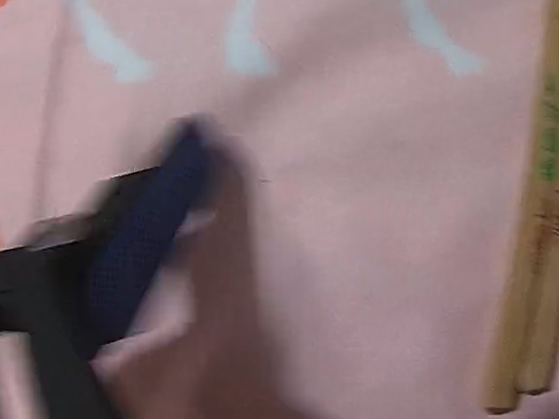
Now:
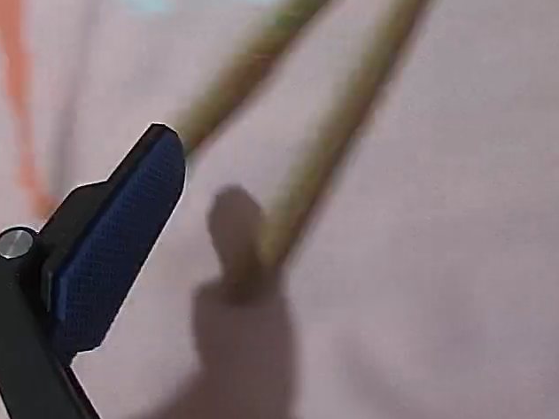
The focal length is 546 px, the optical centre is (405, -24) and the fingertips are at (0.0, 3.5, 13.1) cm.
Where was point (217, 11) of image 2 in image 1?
[202, 86]
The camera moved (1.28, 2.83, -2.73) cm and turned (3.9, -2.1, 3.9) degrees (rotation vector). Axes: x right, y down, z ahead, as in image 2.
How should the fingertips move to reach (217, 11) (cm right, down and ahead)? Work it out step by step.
Same point in image 1: (202, 86)
Lens distortion: significant, but it mostly cancels in the depth
Without the rotation = (202, 86) rotated by (-3.9, 2.1, -3.9) degrees = (230, 137)
Parallax in y = 137 − 11 = 126 px
Pixels from centre = 137 − (-24) = 161 px
Depth = (focal length × move down − pixels from centre × move ahead) ÷ parallax = (546 × 2.83 − 161 × (-2.73)) ÷ 126 = (1545.18 − (-439.53)) ÷ 126 = 1984.71 ÷ 126 = 15.8 cm
Right of the camera ≈ -5.7 cm
Down from the camera ≈ 1.0 cm
From the fingertips = (right, down, depth) − fingertips = (-5.7, 1.0, 15.8) − (0.0, 3.5, 13.1) = (-5.7, -2.5, 2.7) cm
Between the fingers? no
